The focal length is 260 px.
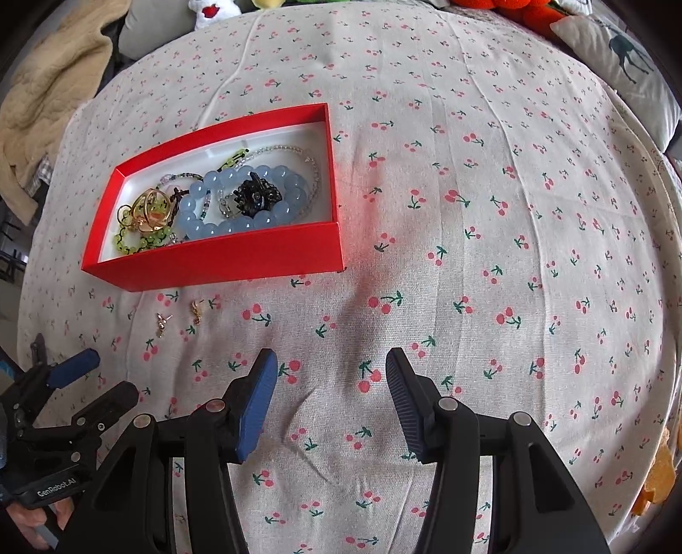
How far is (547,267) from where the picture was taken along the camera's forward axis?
0.458 feet

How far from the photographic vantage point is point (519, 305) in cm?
13.5

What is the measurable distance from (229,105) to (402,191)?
210mm

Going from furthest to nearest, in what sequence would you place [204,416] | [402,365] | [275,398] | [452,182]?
[452,182] → [275,398] → [402,365] → [204,416]

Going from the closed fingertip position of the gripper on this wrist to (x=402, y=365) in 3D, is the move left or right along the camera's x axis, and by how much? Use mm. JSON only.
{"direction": "right", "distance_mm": 25}

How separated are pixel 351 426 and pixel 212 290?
0.124 m

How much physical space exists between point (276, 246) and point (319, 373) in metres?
0.074

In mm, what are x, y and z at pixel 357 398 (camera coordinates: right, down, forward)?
(13, 61, 134)

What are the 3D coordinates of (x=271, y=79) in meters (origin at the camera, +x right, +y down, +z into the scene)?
(-0.067, -0.225, 0.211)

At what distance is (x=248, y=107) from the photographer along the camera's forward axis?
0.692 feet

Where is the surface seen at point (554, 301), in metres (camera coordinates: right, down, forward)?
(0.152, 0.010, 0.132)

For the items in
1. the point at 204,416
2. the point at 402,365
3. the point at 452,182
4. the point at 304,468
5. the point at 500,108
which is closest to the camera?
the point at 204,416

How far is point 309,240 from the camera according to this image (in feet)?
0.400

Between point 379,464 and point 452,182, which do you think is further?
point 452,182

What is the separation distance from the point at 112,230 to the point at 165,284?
0.212ft

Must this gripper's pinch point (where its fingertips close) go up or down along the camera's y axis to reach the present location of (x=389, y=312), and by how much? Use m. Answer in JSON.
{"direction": "up", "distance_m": 0.022}

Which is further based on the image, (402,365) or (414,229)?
(414,229)

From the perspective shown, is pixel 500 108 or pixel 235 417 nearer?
pixel 235 417

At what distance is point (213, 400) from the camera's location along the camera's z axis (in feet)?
0.245

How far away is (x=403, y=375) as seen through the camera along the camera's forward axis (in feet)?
0.294

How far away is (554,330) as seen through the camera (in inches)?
5.03

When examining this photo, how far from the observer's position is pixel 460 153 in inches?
6.85

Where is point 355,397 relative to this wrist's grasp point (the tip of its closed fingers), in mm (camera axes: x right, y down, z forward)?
(11, 24, 5)

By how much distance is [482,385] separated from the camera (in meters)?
0.127

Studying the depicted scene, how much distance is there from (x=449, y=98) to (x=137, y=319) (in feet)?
1.126

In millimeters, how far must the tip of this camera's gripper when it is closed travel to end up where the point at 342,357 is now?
16

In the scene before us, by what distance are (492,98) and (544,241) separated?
0.185 m
